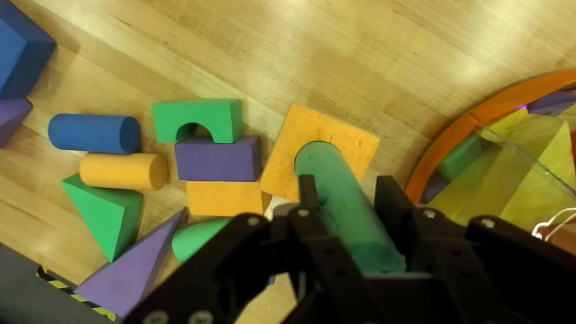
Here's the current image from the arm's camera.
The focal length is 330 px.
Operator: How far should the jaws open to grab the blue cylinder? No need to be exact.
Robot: about 0.04m
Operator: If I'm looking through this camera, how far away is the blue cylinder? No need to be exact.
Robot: about 0.32m
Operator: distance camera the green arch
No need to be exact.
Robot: about 0.30m
